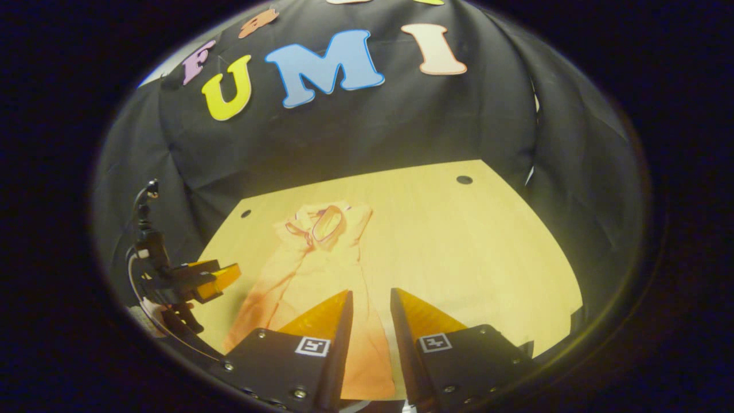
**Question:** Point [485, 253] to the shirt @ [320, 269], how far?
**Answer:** I'd say 0.337 m.

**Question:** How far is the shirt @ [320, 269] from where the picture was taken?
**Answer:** Close to 0.349 m.

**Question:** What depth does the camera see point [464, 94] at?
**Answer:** Approximately 0.454 m.

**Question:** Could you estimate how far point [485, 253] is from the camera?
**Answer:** I'd say 0.308 m.

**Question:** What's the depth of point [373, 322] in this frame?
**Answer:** 0.246 m, roughly.

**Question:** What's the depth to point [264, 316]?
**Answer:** Maybe 0.256 m.

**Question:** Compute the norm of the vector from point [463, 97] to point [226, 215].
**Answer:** Close to 1.297 m.

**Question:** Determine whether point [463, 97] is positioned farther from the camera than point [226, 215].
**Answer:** no

